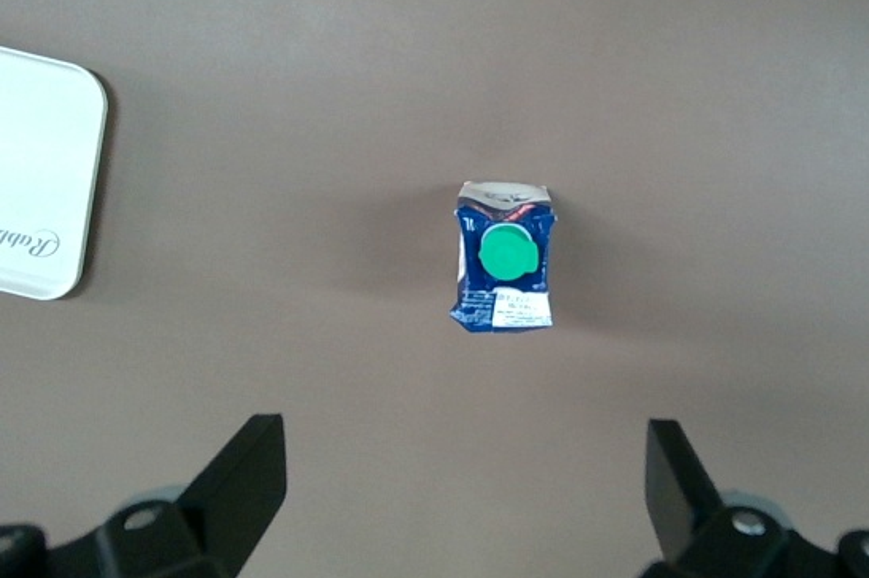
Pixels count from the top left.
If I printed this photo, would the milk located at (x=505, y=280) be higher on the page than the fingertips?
yes
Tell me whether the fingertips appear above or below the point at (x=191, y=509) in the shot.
above
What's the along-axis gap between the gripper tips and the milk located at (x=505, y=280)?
0.205 metres
